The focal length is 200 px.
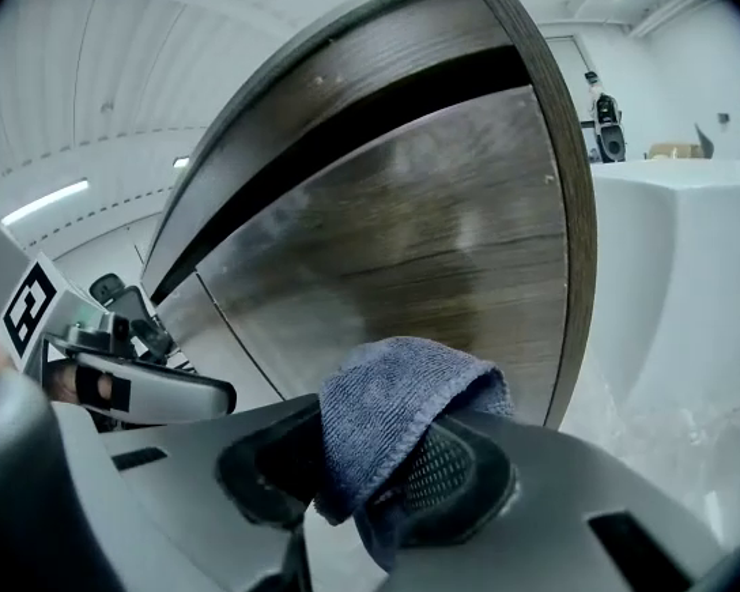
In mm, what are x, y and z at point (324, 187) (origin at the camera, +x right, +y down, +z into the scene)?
(-29, -71, 123)

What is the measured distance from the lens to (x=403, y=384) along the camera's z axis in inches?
2.87

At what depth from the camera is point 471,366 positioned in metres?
0.075

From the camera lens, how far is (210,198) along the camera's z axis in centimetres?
15.4

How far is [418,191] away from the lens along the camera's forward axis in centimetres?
10.7

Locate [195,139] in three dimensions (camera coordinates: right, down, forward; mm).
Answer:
(-2500, -2256, 1963)

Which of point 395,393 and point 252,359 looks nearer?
point 395,393

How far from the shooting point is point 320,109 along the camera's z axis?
9.5 cm

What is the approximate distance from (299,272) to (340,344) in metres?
0.076

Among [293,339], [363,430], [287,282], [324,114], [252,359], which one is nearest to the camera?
[363,430]

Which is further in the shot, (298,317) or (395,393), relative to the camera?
(298,317)

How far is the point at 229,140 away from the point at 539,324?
0.876 ft

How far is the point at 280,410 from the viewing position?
0.240 ft

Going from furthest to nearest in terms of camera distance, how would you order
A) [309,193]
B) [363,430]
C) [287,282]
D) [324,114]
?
[287,282] → [309,193] → [324,114] → [363,430]

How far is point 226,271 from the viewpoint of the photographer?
0.661 ft

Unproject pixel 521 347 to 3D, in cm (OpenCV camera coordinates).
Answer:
(11.0, 3.8, 12.9)

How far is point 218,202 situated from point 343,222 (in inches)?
5.08

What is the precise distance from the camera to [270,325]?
0.712 ft

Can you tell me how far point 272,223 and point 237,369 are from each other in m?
0.307

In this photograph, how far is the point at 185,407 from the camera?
0.087 meters

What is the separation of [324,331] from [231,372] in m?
0.299

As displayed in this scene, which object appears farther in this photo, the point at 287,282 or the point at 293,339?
the point at 293,339

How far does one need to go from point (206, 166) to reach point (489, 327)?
270mm
